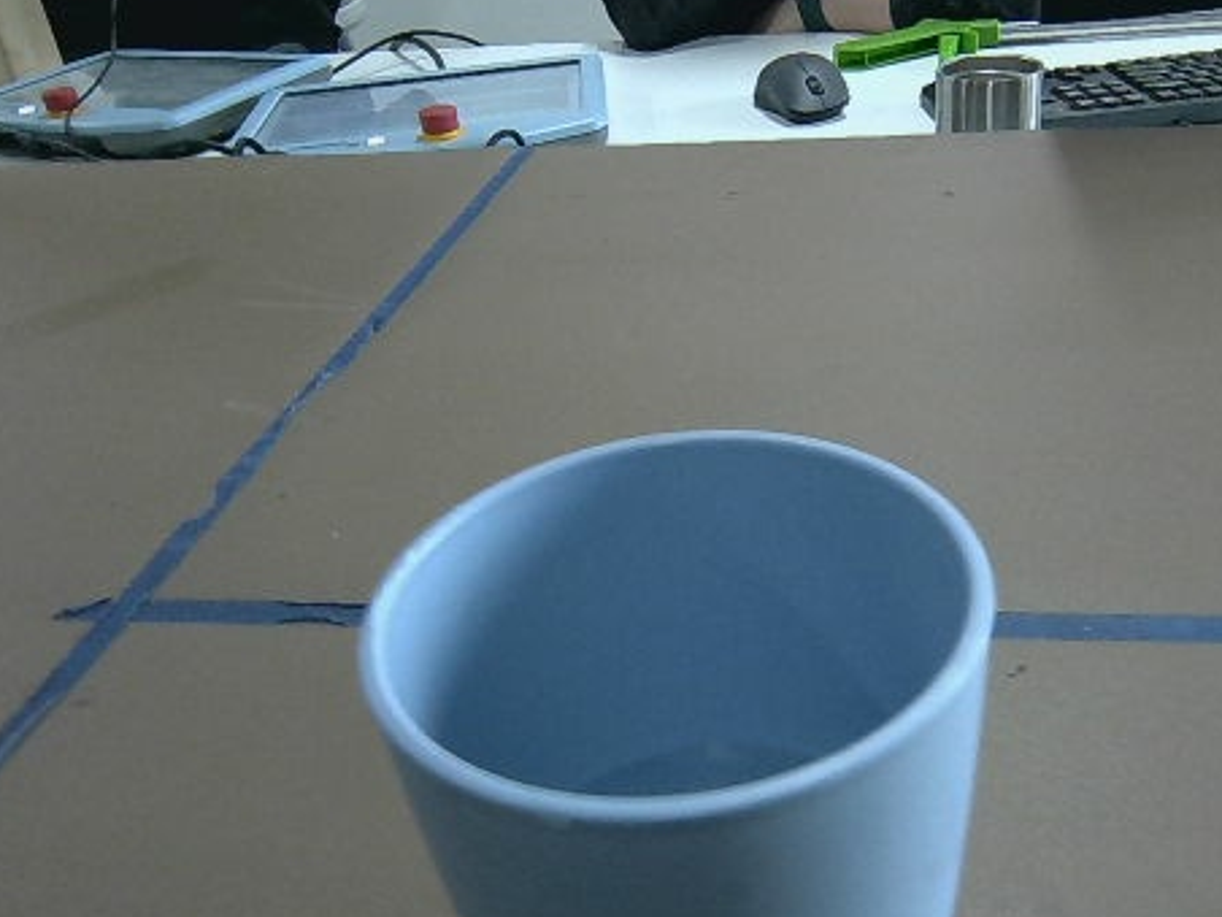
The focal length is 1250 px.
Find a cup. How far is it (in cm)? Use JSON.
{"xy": [679, 669], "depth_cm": 19.9}
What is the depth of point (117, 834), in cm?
27.4
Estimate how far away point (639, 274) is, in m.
0.521
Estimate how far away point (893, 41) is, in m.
1.154
